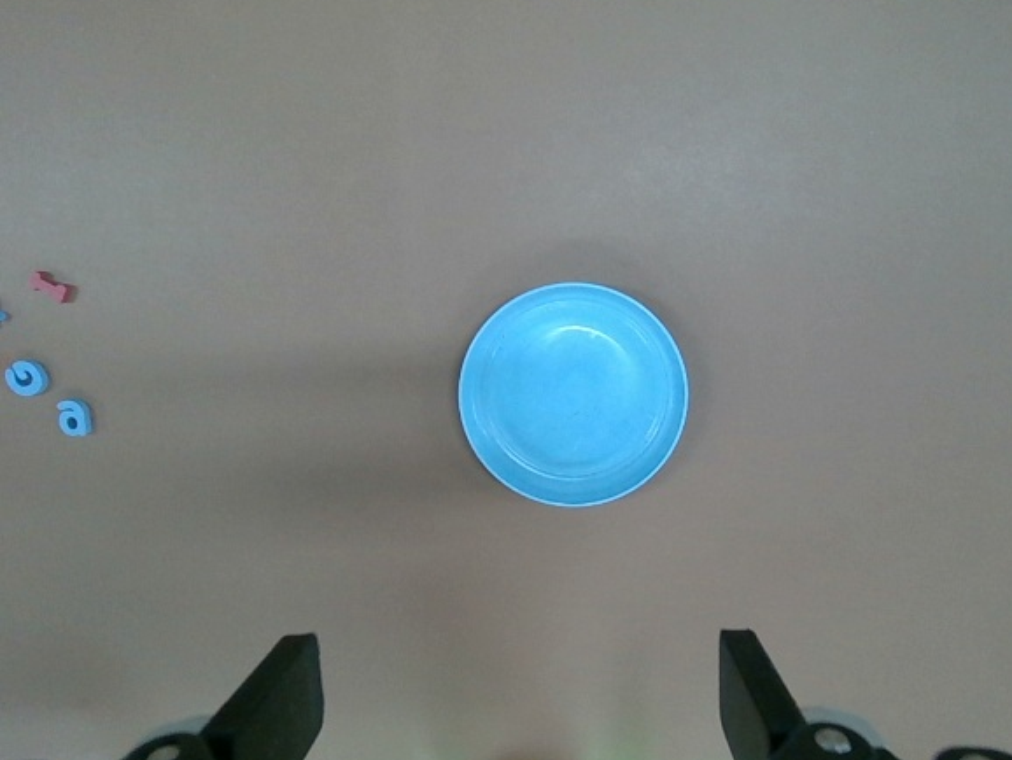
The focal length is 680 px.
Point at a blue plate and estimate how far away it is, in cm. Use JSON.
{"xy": [573, 384], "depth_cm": 60.1}
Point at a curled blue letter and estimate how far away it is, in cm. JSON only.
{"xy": [25, 377], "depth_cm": 60.5}
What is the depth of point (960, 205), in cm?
56.8
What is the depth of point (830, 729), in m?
0.105
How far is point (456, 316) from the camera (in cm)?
59.5
